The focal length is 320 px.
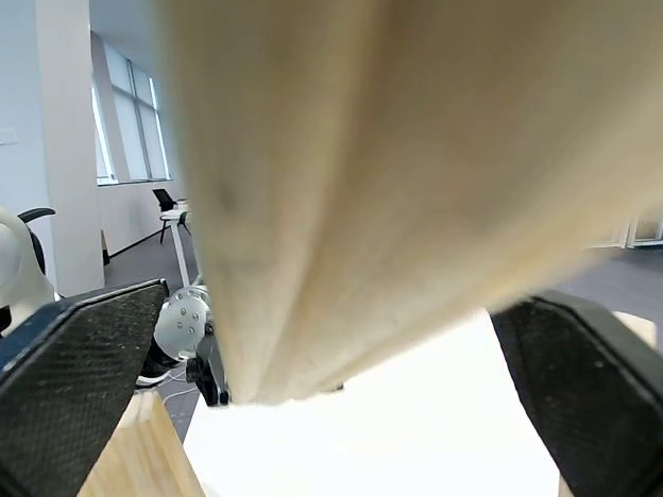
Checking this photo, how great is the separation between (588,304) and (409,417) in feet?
1.354

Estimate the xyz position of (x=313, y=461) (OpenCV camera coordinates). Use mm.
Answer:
(-20, 244, 355)

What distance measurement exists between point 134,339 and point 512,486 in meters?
0.405

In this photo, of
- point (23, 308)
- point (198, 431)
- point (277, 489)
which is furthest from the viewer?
point (198, 431)

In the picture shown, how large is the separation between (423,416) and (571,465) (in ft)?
1.340

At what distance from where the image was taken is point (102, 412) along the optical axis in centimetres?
6.7

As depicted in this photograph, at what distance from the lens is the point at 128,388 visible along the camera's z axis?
7.6 centimetres

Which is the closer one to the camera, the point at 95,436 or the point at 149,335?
the point at 95,436

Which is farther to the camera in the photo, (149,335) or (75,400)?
(149,335)

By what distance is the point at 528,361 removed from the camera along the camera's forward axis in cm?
7.3

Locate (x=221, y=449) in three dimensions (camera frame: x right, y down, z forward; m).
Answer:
(-0.132, 0.242, 0.371)

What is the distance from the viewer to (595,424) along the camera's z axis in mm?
56

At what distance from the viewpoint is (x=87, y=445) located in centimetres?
6.2

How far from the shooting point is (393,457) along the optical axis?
35.8 centimetres

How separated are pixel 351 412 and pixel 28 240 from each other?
0.389m

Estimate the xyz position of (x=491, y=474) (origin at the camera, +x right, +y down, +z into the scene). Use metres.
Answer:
(0.172, 0.243, 0.335)

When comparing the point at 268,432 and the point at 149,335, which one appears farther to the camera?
the point at 268,432

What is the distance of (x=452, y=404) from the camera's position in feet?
1.438

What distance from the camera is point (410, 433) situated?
39.0 cm

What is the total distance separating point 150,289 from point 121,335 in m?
0.016

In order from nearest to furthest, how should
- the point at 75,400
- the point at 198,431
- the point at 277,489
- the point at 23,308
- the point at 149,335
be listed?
1. the point at 75,400
2. the point at 149,335
3. the point at 23,308
4. the point at 277,489
5. the point at 198,431

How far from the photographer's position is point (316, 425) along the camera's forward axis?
0.406m
